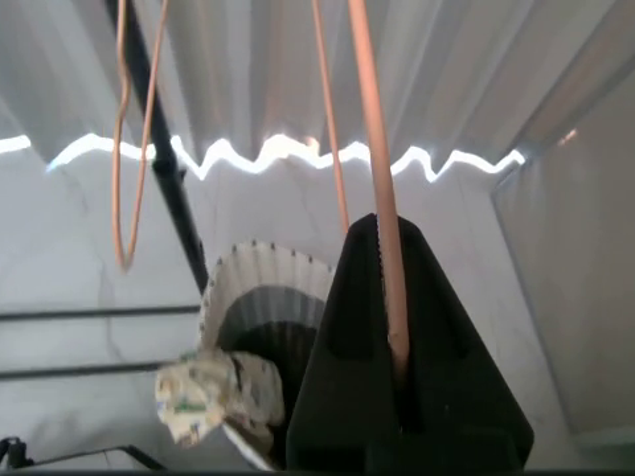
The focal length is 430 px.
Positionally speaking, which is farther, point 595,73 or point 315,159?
point 315,159

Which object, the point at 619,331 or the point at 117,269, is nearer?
the point at 619,331

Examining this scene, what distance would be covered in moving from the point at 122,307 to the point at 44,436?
0.324 meters

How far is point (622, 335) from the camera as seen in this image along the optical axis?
97.5 cm

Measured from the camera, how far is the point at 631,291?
0.954m

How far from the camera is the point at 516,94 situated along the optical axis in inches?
47.14

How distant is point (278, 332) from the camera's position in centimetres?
101.1

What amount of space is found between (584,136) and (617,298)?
0.434 metres

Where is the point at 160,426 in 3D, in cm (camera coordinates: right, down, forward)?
(-36.6, 44.3, 102.3)

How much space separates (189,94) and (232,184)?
28.4 centimetres

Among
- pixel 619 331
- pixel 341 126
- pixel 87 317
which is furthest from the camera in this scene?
pixel 341 126

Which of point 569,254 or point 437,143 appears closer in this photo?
point 569,254

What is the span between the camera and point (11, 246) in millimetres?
1170

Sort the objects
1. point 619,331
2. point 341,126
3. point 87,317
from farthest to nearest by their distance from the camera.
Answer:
1. point 341,126
2. point 87,317
3. point 619,331

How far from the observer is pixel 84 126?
1301 millimetres

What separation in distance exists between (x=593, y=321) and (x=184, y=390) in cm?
100.1

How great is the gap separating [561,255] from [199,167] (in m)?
1.092

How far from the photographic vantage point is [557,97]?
1.176 meters

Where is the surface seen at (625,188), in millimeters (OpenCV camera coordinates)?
(745, -120, 983)

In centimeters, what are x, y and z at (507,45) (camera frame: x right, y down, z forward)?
(48.1, -48.7, 104.9)

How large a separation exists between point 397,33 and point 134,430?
1134 millimetres

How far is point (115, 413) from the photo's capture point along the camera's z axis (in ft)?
3.367

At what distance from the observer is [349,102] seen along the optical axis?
4.048 ft
